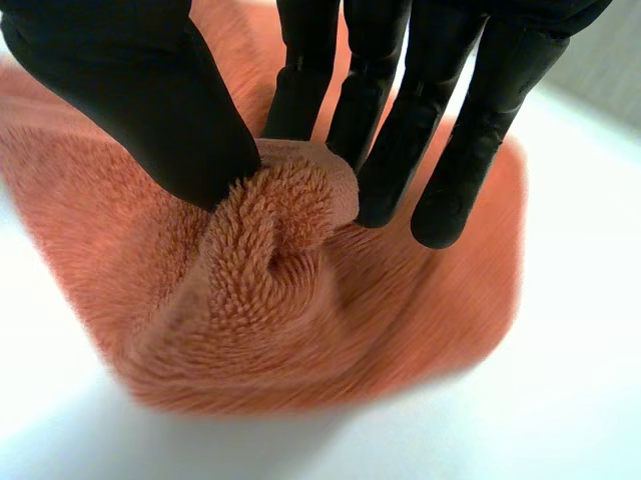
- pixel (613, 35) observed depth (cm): 58
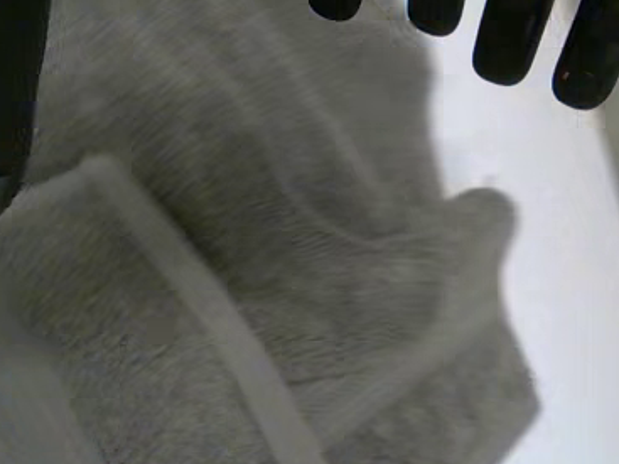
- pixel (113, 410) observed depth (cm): 24
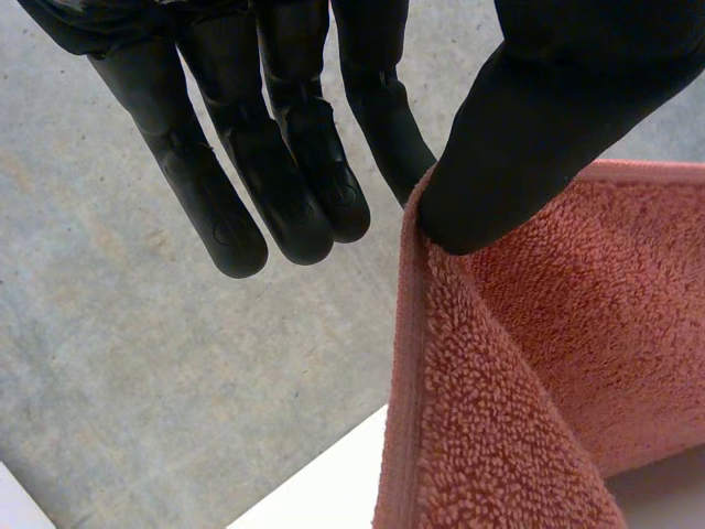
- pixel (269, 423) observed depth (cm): 66
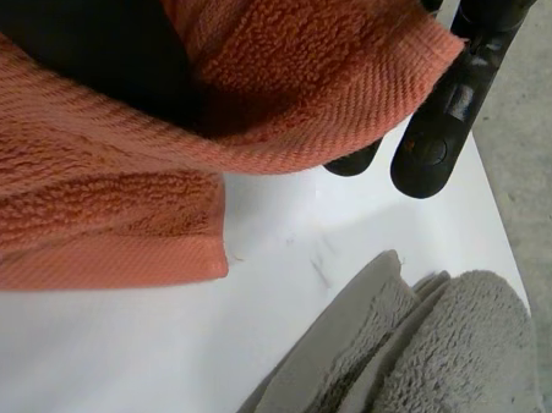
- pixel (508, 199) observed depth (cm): 55
